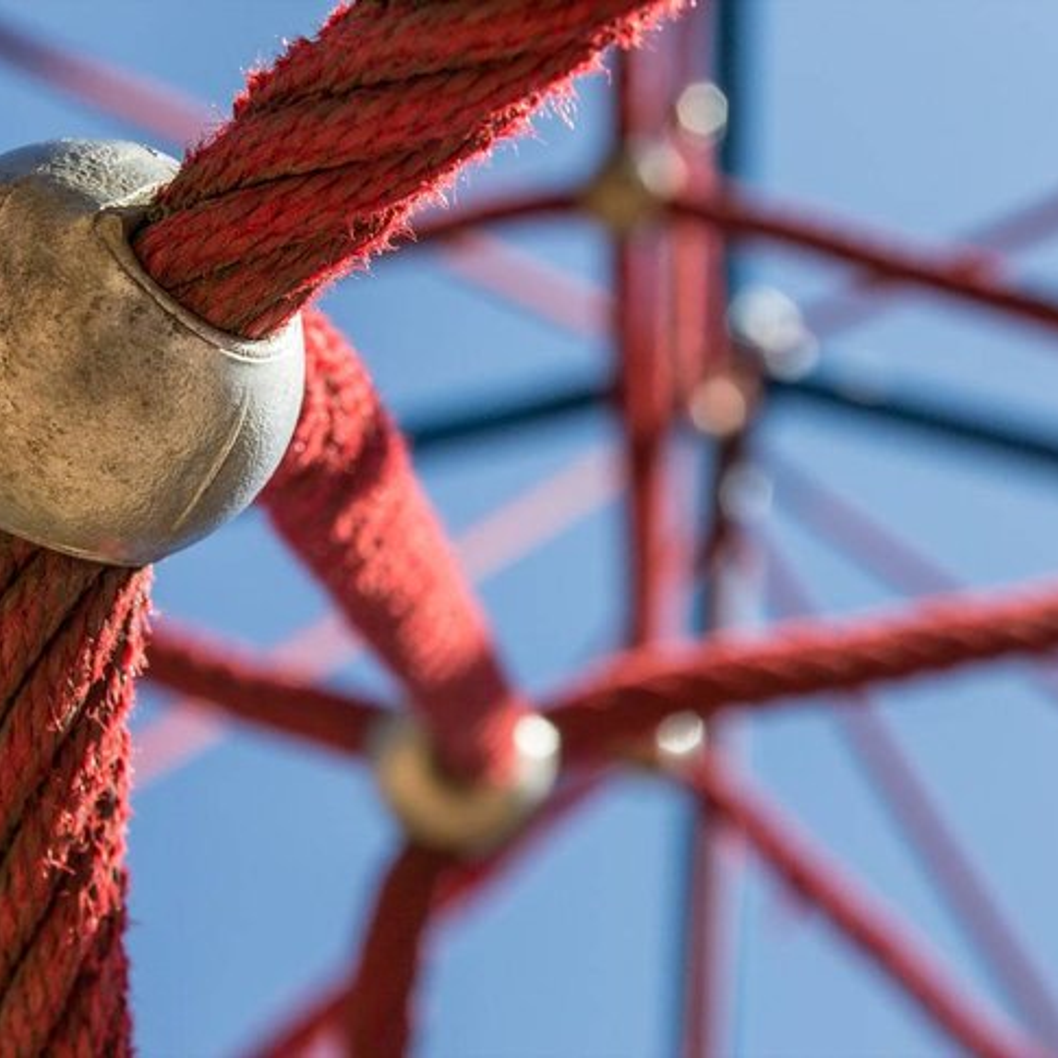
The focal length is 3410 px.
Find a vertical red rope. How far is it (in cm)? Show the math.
Location: (646, 376)
Opposite edges: (638, 57), (651, 642)
Apparent size = √((651 − 638)² + (642 − 57)²) = 585 px
True size ≈ 41.6 cm
Distance from the camera = focal length × true size ÷ apparent size = 3410 × 41.6 ÷ 585 = 242.5 cm
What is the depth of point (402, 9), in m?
1.181
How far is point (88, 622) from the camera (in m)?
1.269
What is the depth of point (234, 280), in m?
1.207
